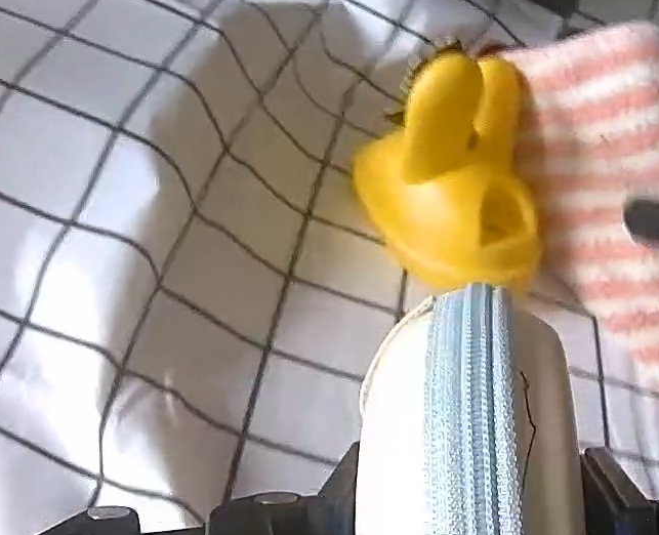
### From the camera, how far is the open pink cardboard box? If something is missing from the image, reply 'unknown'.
unknown

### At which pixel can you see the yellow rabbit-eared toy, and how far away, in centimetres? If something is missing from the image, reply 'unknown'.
column 452, row 177, 31.4 centimetres

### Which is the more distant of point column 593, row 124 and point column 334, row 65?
Point column 334, row 65.

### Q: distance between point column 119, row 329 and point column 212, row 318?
4.1 centimetres.

